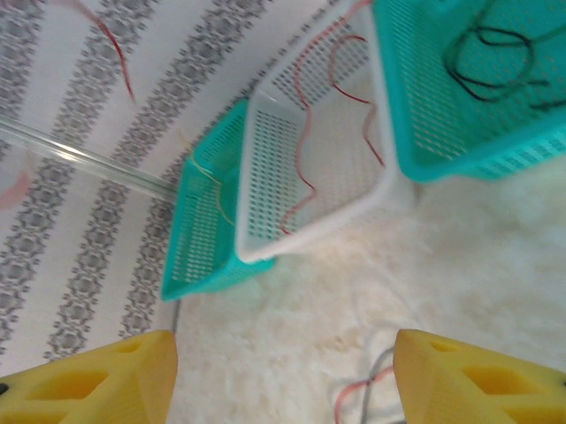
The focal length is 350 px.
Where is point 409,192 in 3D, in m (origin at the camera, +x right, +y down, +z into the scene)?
(0.142, -0.027, 0.389)

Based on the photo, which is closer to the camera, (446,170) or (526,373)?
(526,373)

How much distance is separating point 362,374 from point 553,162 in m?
0.29

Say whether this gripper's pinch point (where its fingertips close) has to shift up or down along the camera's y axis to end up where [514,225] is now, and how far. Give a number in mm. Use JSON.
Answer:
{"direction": "up", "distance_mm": 26}

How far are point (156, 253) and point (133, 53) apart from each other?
1.638 feet

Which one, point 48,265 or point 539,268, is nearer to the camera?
point 539,268

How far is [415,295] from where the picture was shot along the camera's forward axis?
0.37 meters

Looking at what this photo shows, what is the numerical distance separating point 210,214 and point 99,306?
1.087 feet

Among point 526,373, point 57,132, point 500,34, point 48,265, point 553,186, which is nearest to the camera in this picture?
point 526,373

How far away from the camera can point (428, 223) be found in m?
0.39

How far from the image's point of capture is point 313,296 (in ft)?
1.62

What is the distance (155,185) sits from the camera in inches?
37.73

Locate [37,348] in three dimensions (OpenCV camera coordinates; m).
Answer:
(-0.492, 0.266, 0.689)

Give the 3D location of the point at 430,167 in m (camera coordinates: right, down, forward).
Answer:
(0.122, -0.040, 0.288)

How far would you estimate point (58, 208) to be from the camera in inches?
31.49

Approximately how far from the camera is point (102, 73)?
0.66 m

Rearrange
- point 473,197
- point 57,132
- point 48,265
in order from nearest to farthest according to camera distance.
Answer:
point 473,197
point 48,265
point 57,132

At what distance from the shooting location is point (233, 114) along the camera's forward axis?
685 mm

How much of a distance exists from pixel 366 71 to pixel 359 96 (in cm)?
4.4

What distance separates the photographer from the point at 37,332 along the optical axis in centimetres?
69.8

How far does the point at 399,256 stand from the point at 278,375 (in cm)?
24.9

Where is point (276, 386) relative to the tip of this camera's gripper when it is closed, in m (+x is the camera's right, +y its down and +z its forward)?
(-0.010, 0.207, 0.398)

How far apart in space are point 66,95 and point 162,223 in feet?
1.26

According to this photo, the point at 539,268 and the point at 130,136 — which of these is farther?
the point at 130,136

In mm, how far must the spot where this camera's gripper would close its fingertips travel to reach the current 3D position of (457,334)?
296

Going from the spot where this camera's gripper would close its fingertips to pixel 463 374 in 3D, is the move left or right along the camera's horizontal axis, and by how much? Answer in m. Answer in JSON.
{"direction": "right", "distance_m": 0.035}

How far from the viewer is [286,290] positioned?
1.784 ft
